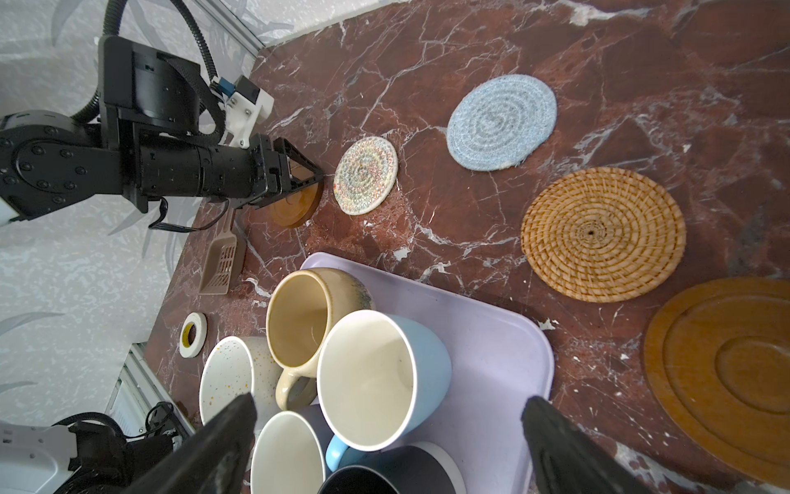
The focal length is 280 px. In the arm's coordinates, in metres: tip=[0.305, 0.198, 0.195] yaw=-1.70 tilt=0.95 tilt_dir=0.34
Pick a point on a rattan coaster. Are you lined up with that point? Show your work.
Rattan coaster: pixel (605, 225)
Going straight down, the gripper lands at: (493, 374)
Gap right in the image: about 0.101 m
Gap up in the image: about 0.107 m
Image right, in the arm's axes = (cos(yaw), sin(yaw)) = (cos(-1.70), sin(-1.70)) = (-0.129, -0.992)
Image up, in the arm's axes = (-sin(yaw), cos(yaw)) = (0.992, -0.129)
Move = gap right * image right + gap up * image up = 0.101 * (-0.129, -0.992) + 0.107 * (0.992, -0.129) = (0.093, -0.114) m
New position = tip + move = (0.305, 0.198) + (0.093, -0.114) = (0.398, 0.084) m
Length of the move = sqrt(0.093^2 + (-0.114)^2) = 0.147 m
Lined up (within 0.02 m)? 0.147 >= 0.02, so no
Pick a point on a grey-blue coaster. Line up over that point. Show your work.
Grey-blue coaster: pixel (503, 120)
Going straight down, the gripper lands at: (493, 374)
Gap right in the image: about 0.042 m
Gap up in the image: about 0.231 m
Image right, in the arm's axes = (cos(yaw), sin(yaw)) = (cos(-1.70), sin(-1.70)) = (-0.129, -0.992)
Image up, in the arm's axes = (-sin(yaw), cos(yaw)) = (0.992, -0.129)
Move = gap right * image right + gap up * image up = 0.042 * (-0.129, -0.992) + 0.231 * (0.992, -0.129) = (0.224, -0.071) m
New position = tip + move = (0.305, 0.198) + (0.224, -0.071) = (0.529, 0.127) m
Length of the move = sqrt(0.224^2 + (-0.071)^2) = 0.235 m
Lined up already (within 0.02 m)? 0.235 >= 0.02, so no
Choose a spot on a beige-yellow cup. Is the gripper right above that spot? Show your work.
Beige-yellow cup: pixel (297, 338)
Going straight down, the gripper lands at: (493, 374)
Gap right in the image: about -0.177 m
Gap up in the image: about 0.030 m
Image right, in the arm's axes = (cos(yaw), sin(yaw)) = (cos(-1.70), sin(-1.70)) = (-0.129, -0.992)
Image up, in the arm's axes = (-sin(yaw), cos(yaw)) = (0.992, -0.129)
Move = gap right * image right + gap up * image up = -0.177 * (-0.129, -0.992) + 0.030 * (0.992, -0.129) = (0.053, 0.172) m
New position = tip + move = (0.305, 0.198) + (0.053, 0.172) = (0.358, 0.370) m
Length of the move = sqrt(0.053^2 + 0.172^2) = 0.180 m
Lined up (within 0.02 m)? 0.180 >= 0.02, so no
